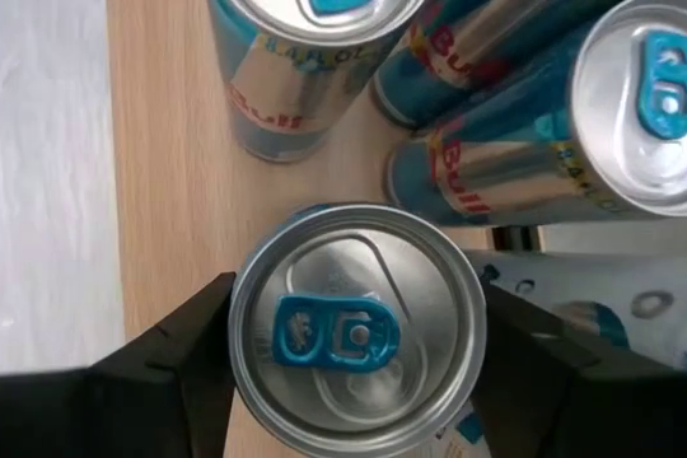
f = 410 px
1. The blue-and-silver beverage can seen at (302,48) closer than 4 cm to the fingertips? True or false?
False
